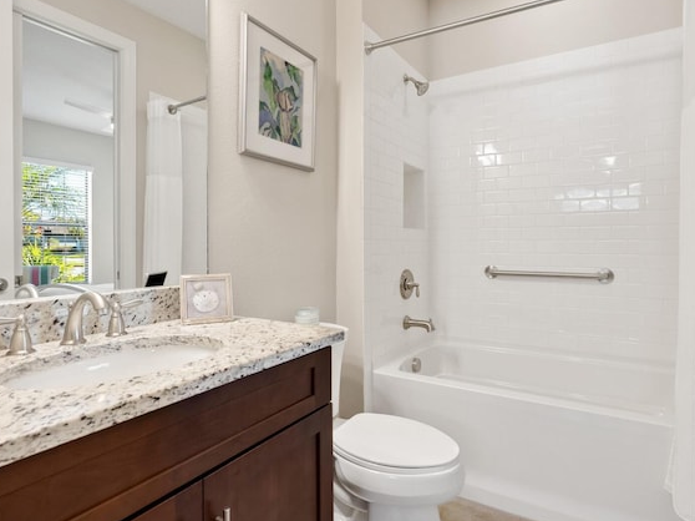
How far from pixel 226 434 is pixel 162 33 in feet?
3.70

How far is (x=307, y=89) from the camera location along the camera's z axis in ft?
5.96

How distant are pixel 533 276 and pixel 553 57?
48.8 inches

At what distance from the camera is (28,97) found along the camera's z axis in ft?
3.10

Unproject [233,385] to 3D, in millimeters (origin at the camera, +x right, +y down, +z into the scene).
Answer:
(-208, 228, 806)

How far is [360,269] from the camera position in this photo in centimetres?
201

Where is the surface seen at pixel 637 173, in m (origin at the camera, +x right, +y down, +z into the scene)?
(1.49, -0.45, 2.17)

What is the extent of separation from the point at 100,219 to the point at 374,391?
1445 millimetres

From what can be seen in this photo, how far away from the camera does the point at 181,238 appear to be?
52.2 inches

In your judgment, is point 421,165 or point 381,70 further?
point 421,165

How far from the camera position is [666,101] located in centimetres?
208

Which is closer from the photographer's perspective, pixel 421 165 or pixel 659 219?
pixel 659 219

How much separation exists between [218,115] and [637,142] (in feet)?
6.76

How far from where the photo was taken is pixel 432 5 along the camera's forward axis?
108 inches

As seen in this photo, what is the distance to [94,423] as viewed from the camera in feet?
1.89

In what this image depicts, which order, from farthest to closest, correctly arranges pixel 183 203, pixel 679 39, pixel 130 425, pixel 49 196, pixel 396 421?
pixel 679 39 → pixel 396 421 → pixel 183 203 → pixel 49 196 → pixel 130 425

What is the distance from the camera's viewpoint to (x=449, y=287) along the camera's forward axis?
2703 mm

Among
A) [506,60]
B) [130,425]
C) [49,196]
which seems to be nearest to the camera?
[130,425]

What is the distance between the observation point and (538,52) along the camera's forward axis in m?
2.42

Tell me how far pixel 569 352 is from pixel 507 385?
38 cm

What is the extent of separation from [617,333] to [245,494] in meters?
2.13

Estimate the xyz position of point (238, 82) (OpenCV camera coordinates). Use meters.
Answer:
(-0.38, -0.62, 1.50)

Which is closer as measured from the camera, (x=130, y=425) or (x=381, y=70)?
(x=130, y=425)
